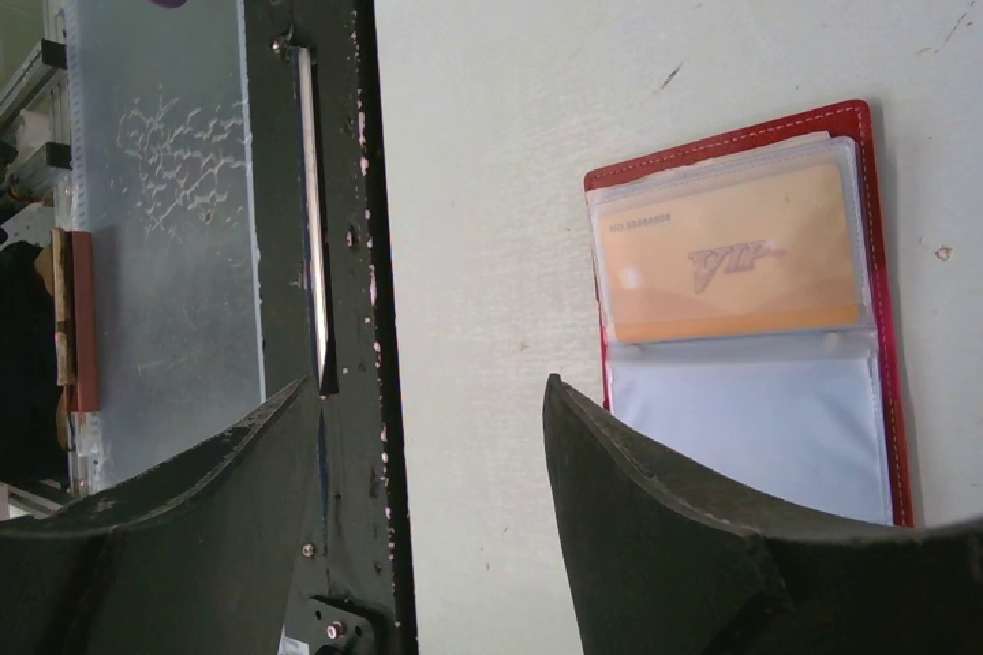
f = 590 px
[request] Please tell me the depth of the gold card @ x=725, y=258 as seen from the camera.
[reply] I'd say 217 millimeters.
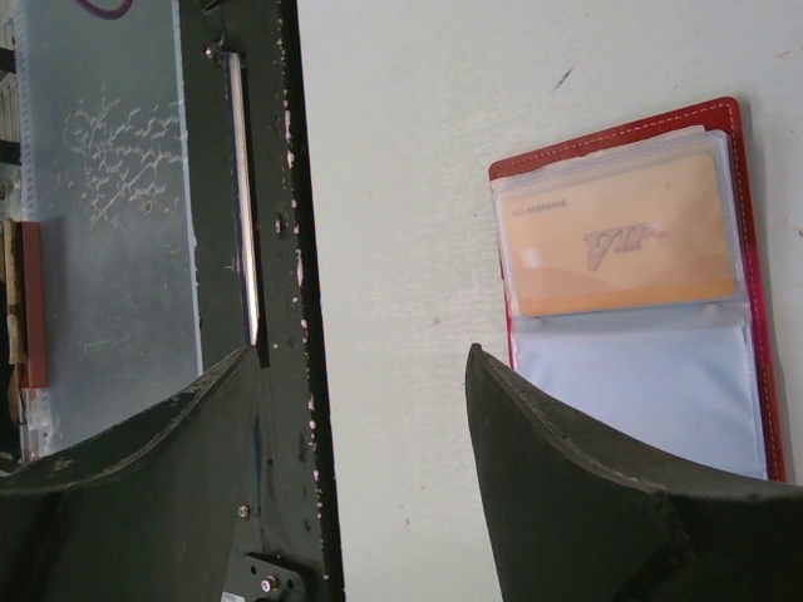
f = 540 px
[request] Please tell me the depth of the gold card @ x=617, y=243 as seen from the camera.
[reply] I'd say 223 millimeters.
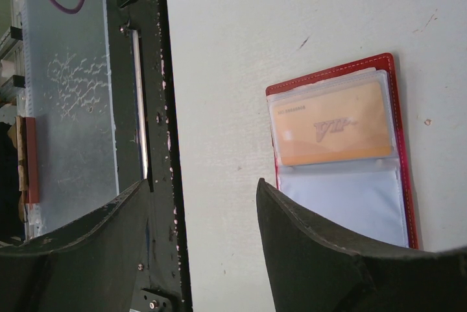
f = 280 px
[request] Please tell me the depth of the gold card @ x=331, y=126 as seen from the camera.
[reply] I'd say 225 millimeters.
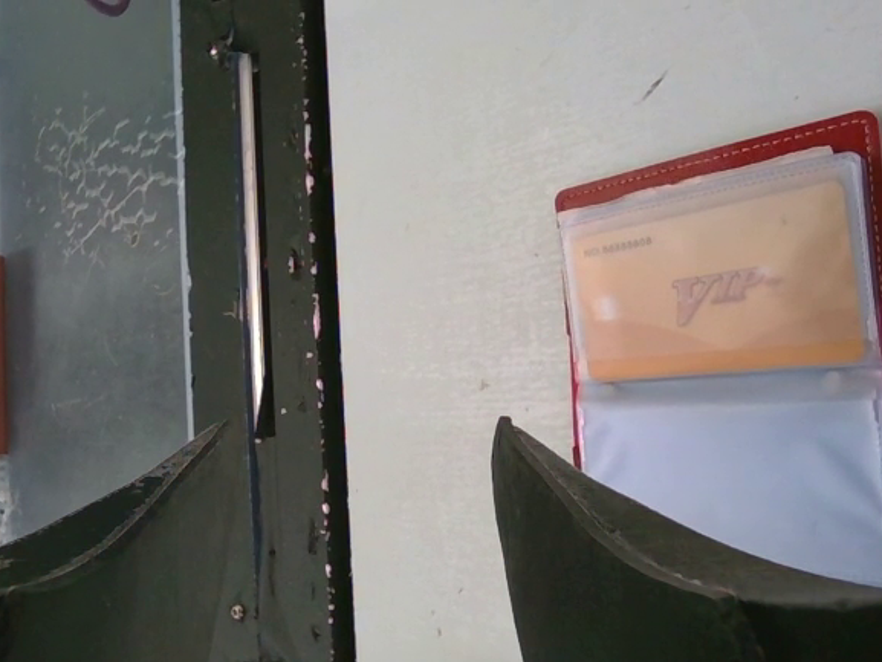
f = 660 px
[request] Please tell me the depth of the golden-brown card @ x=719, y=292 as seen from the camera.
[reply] I'd say 217 millimeters.
